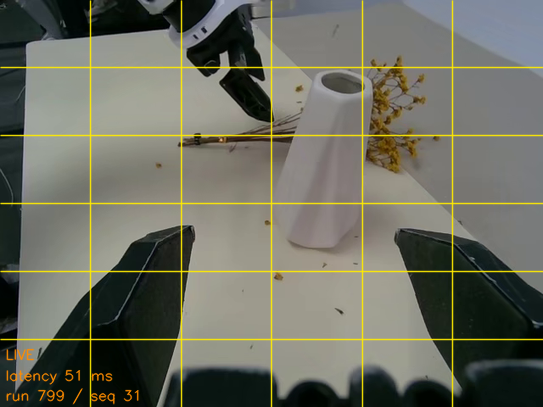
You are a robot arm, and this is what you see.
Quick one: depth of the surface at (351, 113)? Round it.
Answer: ~9 in
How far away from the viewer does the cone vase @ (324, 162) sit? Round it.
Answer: ~10 in
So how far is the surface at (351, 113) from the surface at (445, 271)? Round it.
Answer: ~7 in
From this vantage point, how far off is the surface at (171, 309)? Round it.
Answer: ~3 in
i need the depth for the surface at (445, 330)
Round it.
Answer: ~3 in
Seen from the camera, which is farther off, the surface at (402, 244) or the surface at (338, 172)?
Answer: the surface at (338, 172)
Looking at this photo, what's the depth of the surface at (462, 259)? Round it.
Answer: ~3 in
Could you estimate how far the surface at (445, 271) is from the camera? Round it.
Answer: ~3 in
